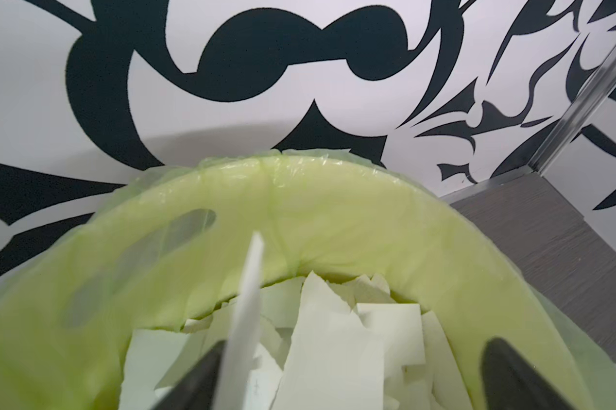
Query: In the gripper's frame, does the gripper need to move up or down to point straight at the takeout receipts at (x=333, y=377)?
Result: Down
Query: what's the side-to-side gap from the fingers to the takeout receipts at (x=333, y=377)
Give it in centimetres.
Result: Left 1.3 centimetres
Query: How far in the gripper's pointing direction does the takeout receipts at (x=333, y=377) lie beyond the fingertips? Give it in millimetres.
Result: 74 millimetres
